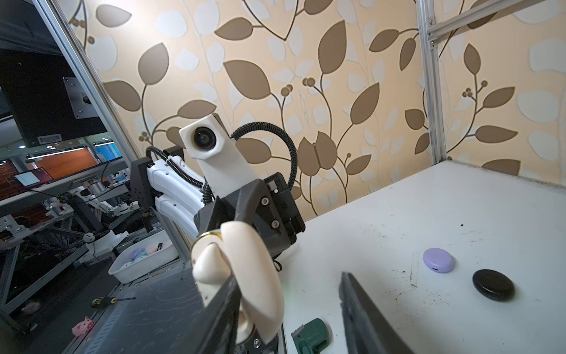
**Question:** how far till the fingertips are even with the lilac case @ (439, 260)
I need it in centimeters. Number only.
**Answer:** 21.0

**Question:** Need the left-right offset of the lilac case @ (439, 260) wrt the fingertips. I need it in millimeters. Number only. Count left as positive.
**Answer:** -295

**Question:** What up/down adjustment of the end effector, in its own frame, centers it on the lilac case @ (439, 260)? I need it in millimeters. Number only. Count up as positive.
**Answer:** -233

